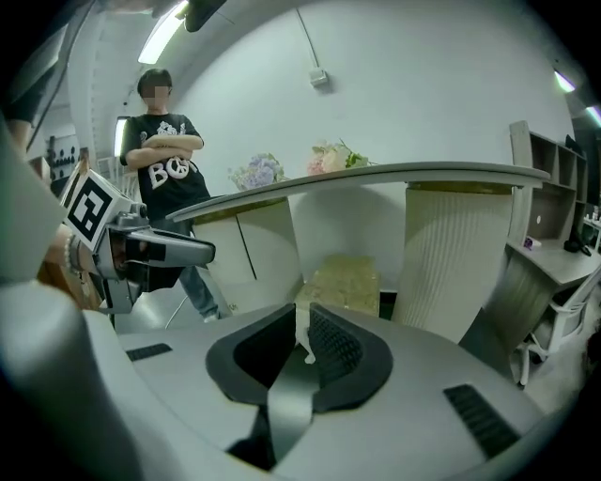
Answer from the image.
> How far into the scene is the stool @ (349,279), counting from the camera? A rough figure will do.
0.49 metres.
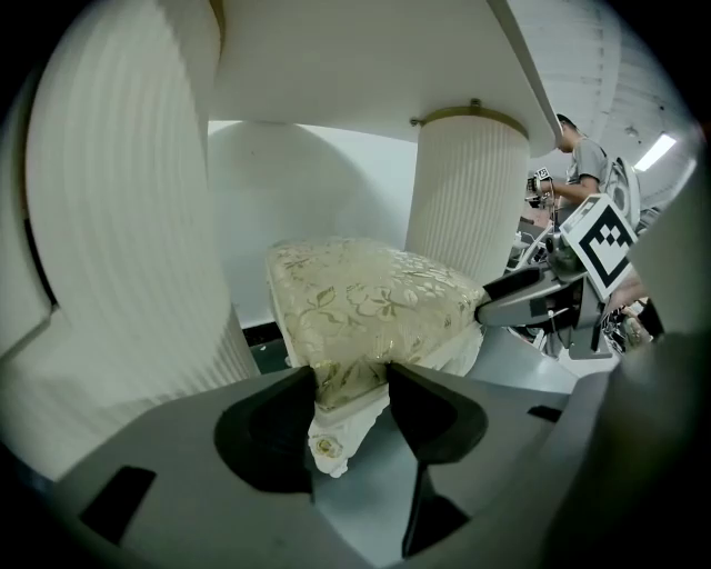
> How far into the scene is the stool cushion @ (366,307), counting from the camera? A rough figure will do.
0.13 metres.
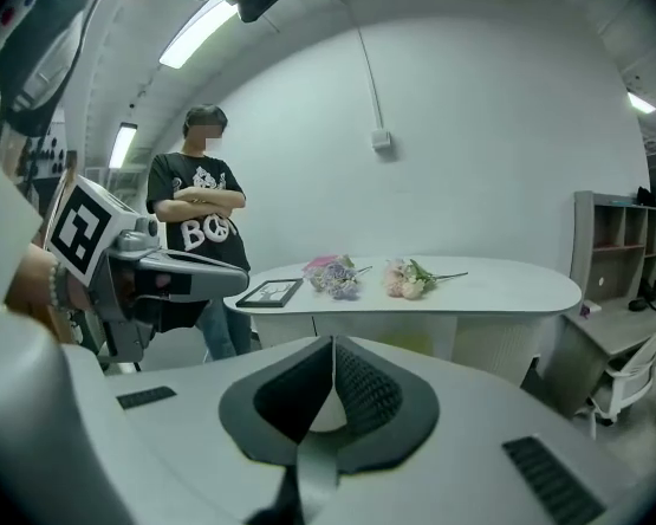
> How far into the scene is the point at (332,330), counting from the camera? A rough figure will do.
0.59 metres.
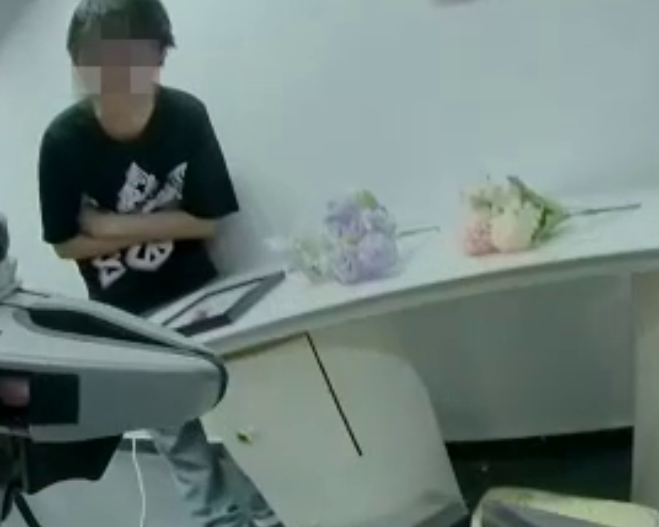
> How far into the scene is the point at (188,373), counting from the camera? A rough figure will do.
0.15 metres.
